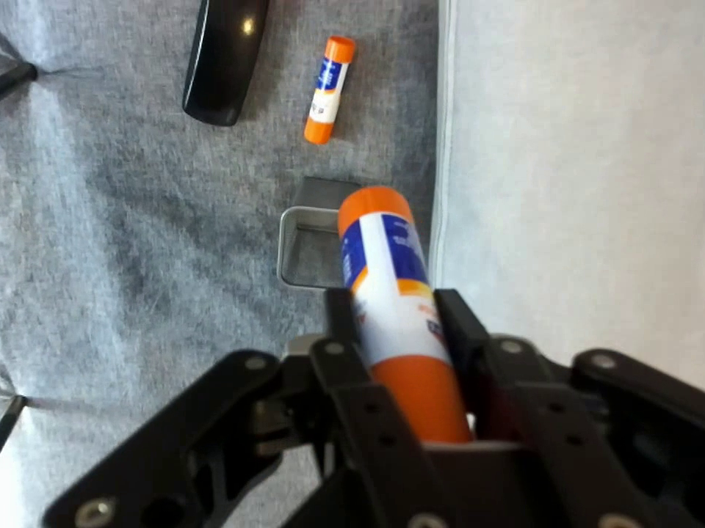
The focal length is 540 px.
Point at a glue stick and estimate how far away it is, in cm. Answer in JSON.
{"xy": [341, 46], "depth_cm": 51.2}
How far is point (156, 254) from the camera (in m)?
0.65
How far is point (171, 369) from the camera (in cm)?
69.9
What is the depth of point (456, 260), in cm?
48.7
